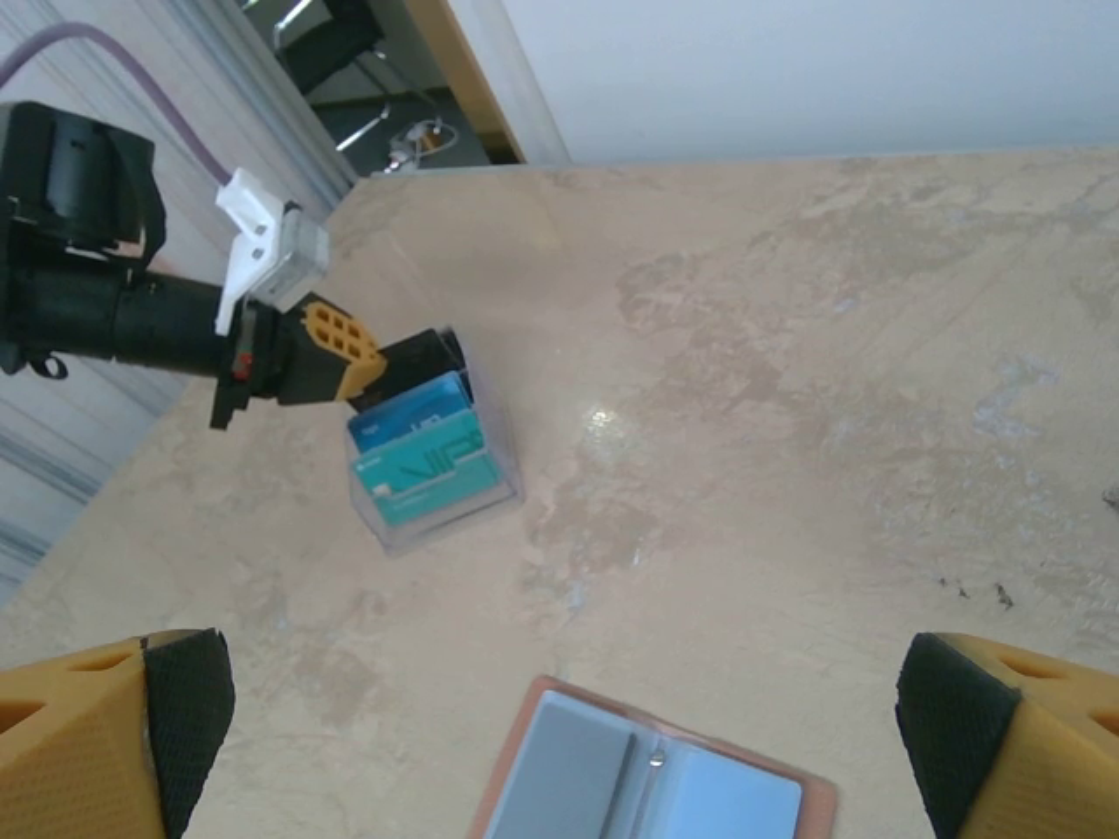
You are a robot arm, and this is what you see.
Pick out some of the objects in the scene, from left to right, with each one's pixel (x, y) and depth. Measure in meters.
- black chair: [352, 32]; 2.511 m
- teal card: [425, 471]; 0.459 m
- blue card: [441, 397]; 0.469 m
- blue card: [701, 792]; 0.315 m

